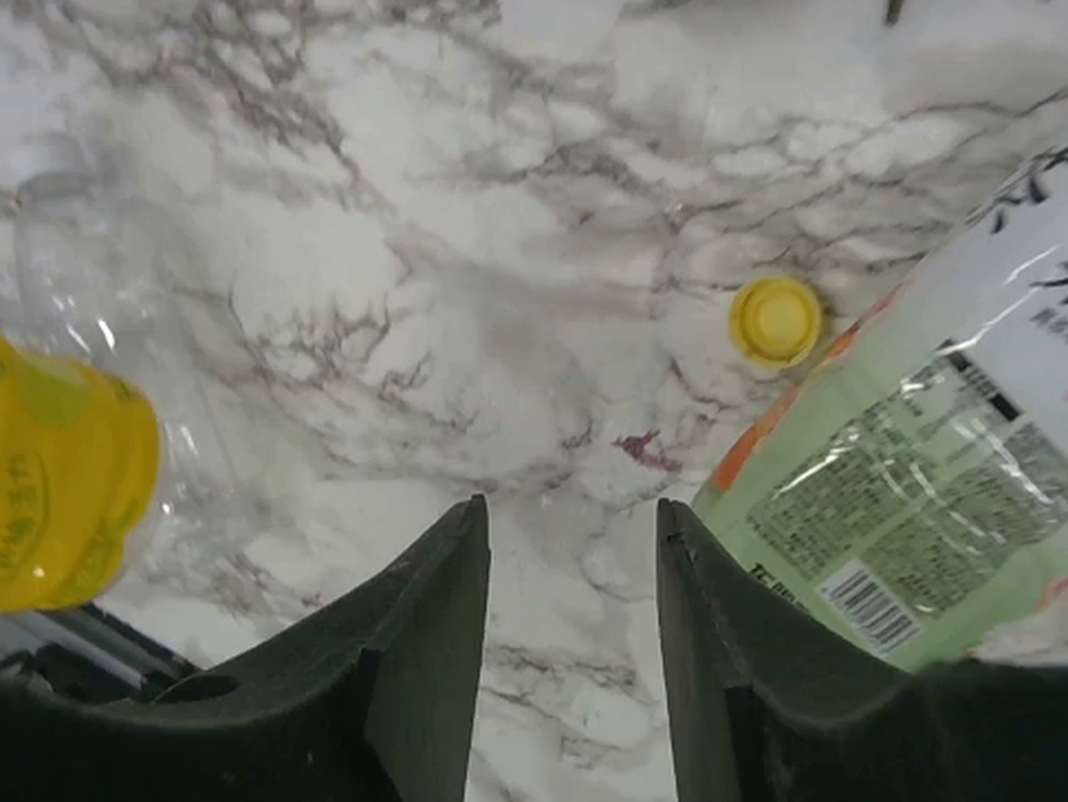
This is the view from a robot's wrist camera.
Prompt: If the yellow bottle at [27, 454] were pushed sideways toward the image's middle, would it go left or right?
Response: right

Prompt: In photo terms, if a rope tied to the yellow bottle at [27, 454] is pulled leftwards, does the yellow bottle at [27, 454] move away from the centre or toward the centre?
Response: away from the centre

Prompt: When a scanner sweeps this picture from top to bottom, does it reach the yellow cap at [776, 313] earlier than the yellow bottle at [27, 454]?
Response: yes

